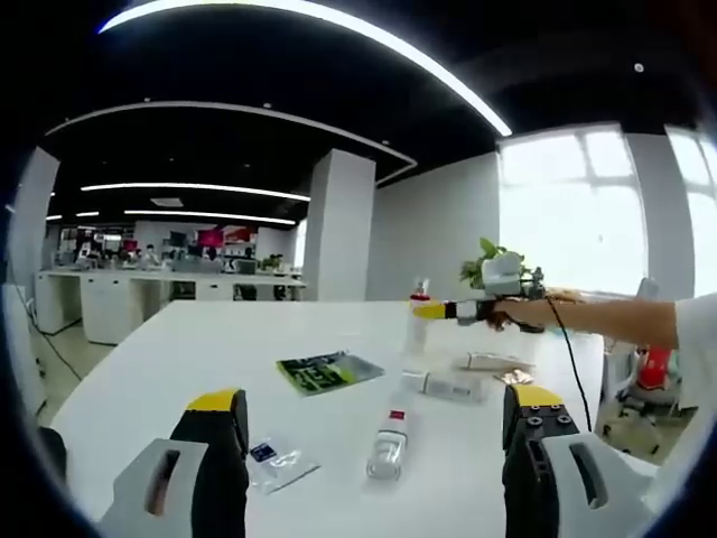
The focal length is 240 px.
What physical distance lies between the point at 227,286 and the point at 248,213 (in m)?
3.538

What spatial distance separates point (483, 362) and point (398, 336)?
0.266 m

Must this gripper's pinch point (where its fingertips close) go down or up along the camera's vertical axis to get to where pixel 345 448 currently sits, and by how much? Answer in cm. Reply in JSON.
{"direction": "down", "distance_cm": 11.5}

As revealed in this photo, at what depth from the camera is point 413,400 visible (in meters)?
0.301

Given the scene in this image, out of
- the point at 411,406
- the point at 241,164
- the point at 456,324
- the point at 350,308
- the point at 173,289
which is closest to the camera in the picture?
the point at 411,406

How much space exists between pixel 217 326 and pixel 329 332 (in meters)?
0.314

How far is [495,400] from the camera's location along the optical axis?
286 mm

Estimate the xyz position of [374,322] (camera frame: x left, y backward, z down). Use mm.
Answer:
(-16, -815, 138)

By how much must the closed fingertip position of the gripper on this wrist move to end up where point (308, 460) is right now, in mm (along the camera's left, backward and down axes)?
(54, -44, 113)

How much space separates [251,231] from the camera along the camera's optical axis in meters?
4.743

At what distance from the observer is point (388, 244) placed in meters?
3.939

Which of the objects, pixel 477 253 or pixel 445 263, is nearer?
pixel 477 253

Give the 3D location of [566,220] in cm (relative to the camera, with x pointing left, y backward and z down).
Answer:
(-192.3, -167.6, -60.7)

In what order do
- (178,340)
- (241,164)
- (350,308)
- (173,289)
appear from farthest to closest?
1. (241,164)
2. (173,289)
3. (350,308)
4. (178,340)

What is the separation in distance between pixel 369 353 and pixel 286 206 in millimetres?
5259

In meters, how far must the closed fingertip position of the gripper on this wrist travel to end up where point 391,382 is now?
0.258

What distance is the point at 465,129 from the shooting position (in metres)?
2.258

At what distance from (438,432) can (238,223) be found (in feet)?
18.877

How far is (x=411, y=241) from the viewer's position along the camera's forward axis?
3.466 metres

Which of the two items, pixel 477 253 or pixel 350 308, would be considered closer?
pixel 350 308

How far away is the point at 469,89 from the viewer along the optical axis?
1364 mm

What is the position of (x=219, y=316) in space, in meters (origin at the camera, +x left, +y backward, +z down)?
(0.475, -0.634, 0.108)

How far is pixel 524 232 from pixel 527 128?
4.328ft

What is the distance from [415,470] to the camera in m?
0.164

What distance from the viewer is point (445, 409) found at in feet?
0.902

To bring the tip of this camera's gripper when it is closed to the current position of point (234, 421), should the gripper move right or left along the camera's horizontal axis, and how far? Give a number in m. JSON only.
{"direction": "left", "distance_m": 0.051}

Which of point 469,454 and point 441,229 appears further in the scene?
point 441,229
